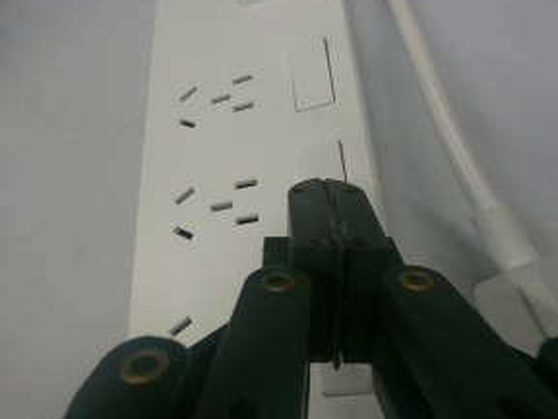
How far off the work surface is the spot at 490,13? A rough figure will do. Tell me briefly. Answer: Its height is 0 centimetres.
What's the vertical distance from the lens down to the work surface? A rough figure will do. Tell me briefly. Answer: The camera is at 14 centimetres.
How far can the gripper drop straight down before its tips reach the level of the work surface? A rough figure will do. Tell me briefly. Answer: The drop is 4 centimetres.
